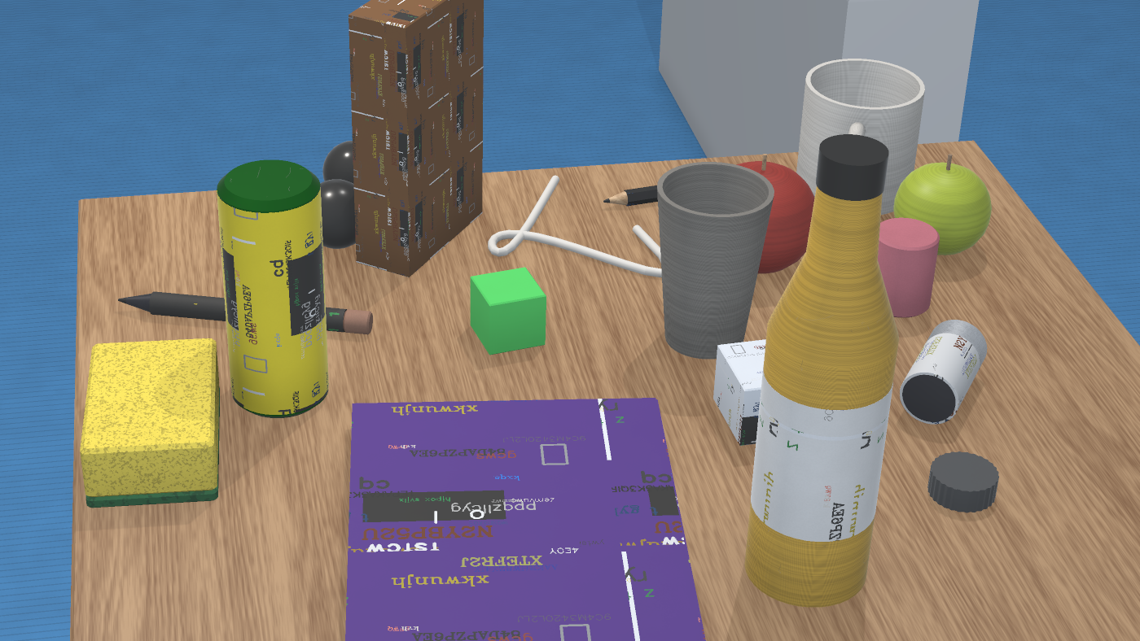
Estimate how far from the lens the can seen at <274, 287> is.
Approximately 103.6 cm

Give the depth of the mug seen at <870, 122> relative to the camera.
Approximately 126.1 cm

What's the z-distance of the bottle seen at <826, 394> from the camera?
Approximately 89.7 cm

Distance from camera to the spot at pixel <418, 428>: does it exceed 300 cm?
No

the depth at the battery seen at <943, 372>?
Approximately 108.3 cm

Need depth of the spot at pixel <431, 492> from the camera.
Approximately 101.0 cm

